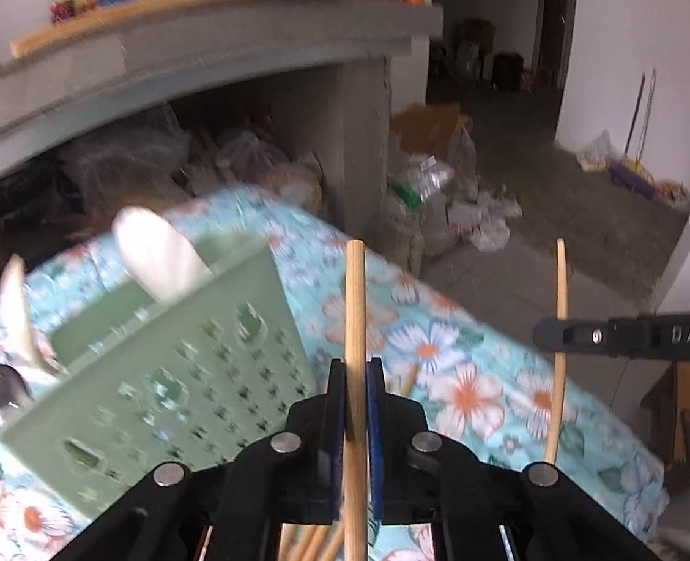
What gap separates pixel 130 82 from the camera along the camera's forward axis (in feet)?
1.061

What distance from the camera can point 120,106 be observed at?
1.179ft

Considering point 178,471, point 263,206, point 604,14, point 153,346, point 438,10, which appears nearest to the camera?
point 178,471

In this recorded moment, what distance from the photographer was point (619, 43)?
1523 mm

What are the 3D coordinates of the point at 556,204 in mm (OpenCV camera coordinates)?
(1023, -367, 1595)

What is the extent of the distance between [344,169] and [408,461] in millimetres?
688

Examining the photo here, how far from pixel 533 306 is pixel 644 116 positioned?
1.810 metres

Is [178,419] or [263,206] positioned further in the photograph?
[263,206]

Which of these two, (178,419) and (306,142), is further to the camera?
(306,142)

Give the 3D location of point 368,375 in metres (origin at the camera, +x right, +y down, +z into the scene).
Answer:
(0.007, 0.029, 0.112)

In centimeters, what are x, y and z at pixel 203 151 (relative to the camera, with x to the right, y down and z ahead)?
(-31.3, -28.2, 75.2)

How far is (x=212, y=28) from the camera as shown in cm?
35.1

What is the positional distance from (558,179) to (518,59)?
2.820m

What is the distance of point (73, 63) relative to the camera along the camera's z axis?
261 millimetres

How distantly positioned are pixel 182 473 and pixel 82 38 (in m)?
0.415

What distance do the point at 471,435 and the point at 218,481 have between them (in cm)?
23.2

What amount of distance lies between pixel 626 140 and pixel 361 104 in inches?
87.52

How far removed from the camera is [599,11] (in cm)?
150.5

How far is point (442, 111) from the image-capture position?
1141 millimetres

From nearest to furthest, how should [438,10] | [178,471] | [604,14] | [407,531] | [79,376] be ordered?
[178,471]
[79,376]
[407,531]
[438,10]
[604,14]

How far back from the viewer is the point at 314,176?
731 millimetres

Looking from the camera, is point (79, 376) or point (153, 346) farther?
point (153, 346)

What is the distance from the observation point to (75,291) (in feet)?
1.101
